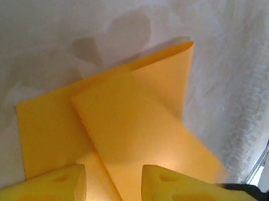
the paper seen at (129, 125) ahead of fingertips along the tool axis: 22 millimeters
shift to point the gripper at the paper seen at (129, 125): right by 7 millimeters and up by 7 millimeters
